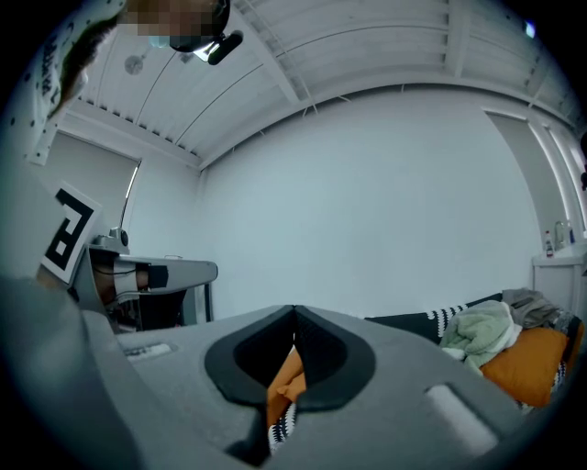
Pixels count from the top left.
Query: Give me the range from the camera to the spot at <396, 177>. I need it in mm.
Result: ~826 mm.
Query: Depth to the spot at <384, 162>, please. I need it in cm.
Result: ~87.6 cm.
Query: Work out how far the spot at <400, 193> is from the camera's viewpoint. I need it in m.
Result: ~0.806 m.
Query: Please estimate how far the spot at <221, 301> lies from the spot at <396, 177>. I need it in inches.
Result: ~81.1 in.
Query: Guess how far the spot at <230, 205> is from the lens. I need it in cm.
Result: ~157.1 cm.
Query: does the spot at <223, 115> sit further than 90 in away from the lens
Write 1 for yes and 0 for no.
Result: 0
